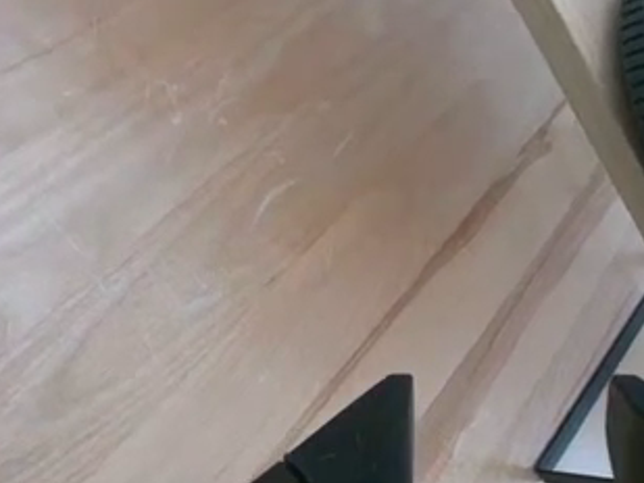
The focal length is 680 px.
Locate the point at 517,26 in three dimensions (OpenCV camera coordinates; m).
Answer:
(0.110, -0.121, 0.374)

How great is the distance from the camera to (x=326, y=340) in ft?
0.94

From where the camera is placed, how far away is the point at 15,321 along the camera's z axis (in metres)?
0.24

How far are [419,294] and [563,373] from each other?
0.342 ft

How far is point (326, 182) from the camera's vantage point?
0.30 meters

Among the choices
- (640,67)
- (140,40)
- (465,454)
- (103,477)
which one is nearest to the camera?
(640,67)

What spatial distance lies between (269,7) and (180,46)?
45mm

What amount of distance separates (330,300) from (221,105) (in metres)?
0.09

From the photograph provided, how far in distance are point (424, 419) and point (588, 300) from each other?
0.443ft

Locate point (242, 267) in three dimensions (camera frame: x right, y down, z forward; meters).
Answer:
(-0.029, 0.011, 0.275)

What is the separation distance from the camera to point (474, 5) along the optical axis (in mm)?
360

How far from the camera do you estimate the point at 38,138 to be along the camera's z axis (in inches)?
9.81

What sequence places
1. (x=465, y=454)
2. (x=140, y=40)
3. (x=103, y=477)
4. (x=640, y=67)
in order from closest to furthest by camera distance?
(x=640, y=67), (x=103, y=477), (x=140, y=40), (x=465, y=454)

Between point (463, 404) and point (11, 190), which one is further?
point (463, 404)

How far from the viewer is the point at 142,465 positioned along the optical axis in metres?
0.24

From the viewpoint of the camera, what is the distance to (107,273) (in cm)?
25.1

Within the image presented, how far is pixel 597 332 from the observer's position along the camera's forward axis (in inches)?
14.50

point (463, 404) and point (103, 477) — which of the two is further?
point (463, 404)

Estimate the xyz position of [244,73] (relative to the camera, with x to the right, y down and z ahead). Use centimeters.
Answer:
(-2.9, -6.7, 28.9)

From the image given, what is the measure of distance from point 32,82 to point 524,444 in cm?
26.2

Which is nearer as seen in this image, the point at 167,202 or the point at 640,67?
the point at 640,67

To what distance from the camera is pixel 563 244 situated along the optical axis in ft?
1.20

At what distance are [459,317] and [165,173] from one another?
0.482ft
